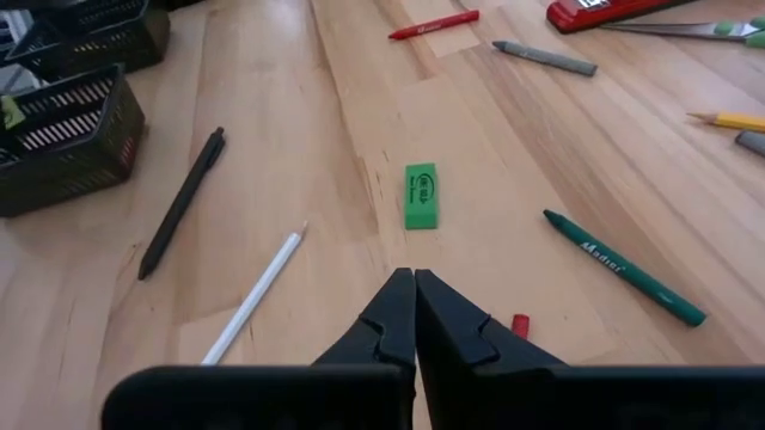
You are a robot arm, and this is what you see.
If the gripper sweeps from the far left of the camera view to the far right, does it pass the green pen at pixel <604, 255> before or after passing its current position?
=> After
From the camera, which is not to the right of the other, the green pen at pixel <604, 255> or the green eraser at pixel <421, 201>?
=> The green eraser
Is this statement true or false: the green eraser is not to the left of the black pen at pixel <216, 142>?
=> True
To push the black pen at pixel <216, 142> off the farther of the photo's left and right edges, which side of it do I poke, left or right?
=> Left
